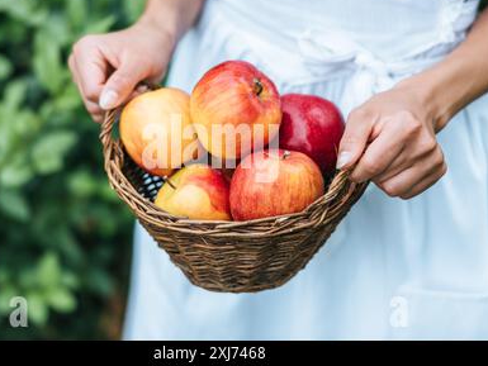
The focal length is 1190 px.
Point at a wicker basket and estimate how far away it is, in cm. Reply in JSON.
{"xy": [230, 239], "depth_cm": 95.4}
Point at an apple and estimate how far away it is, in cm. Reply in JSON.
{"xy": [235, 109], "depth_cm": 100.9}
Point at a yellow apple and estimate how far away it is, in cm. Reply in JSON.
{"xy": [195, 194], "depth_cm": 99.5}
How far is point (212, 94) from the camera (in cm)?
101.5
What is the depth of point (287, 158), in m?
0.993
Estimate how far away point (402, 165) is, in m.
0.984
